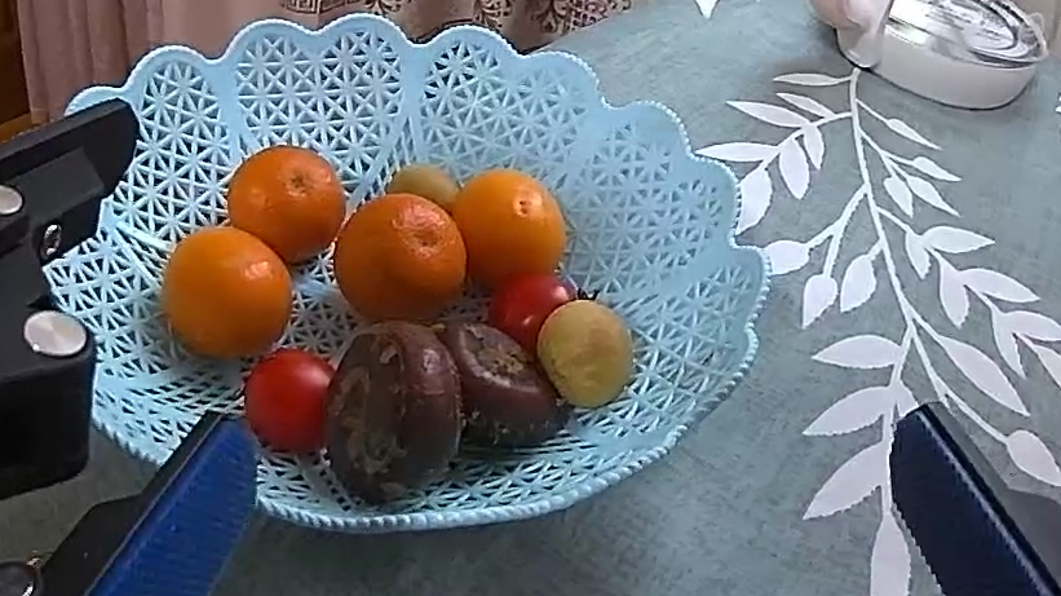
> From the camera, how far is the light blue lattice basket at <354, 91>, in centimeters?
Roughly 30.0 centimeters.
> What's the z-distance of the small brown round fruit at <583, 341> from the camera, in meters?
Somewhere near 0.211 meters.
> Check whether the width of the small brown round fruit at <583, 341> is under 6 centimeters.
yes
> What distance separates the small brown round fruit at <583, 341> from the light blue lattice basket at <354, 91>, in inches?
~5.8 inches
